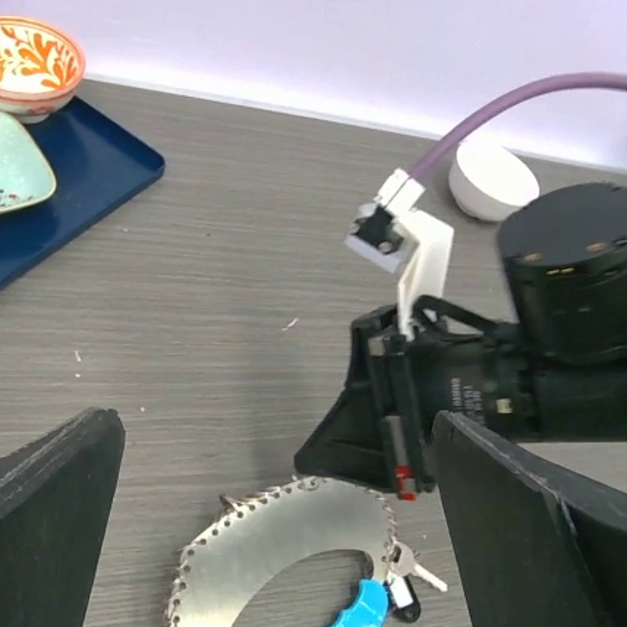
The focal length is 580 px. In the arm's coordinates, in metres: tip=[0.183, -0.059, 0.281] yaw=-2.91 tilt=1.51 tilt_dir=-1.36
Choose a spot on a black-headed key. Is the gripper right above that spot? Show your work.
Black-headed key: at (402, 595)
Spot straight below the gripper: (157, 625)
Offset right in the picture ≈ 0.168 m
Offset up in the picture ≈ 0.027 m
Picture right, in the arm's axes = (cos(yaw), sin(yaw)) = (cos(-2.91), sin(-2.91)) = (-0.973, -0.230)
Picture up, in the arm's axes = (-sin(yaw), cos(yaw)) = (0.230, -0.973)
Move = offset right × picture right + offset up × picture up = 0.168 × (-0.973, -0.230) + 0.027 × (0.230, -0.973) = (-0.157, -0.065) m
New position = tip + move = (0.183, -0.059) + (-0.157, -0.065) = (0.026, -0.124) m
Distance to move = √((-0.157)² + (-0.065)²) = 0.170 m
Lined up (within 0.02 m)? 0.170 ≥ 0.02, so no
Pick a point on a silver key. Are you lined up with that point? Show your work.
Silver key: at (421, 569)
Spot straight below the gripper: (157, 625)
Offset right in the picture ≈ 0.187 m
Offset up in the picture ≈ 0.047 m
Picture right, in the arm's axes = (cos(yaw), sin(yaw)) = (cos(-2.91), sin(-2.91)) = (-0.973, -0.230)
Picture up, in the arm's axes = (-sin(yaw), cos(yaw)) = (0.230, -0.973)
Move = offset right × picture right + offset up × picture up = 0.187 × (-0.973, -0.230) + 0.047 × (0.230, -0.973) = (-0.171, -0.089) m
New position = tip + move = (0.183, -0.059) + (-0.171, -0.089) = (0.012, -0.148) m
Distance to move = √((-0.171)² + (-0.089)²) = 0.193 m
Lined up (within 0.02 m)? 0.193 ≥ 0.02, so no
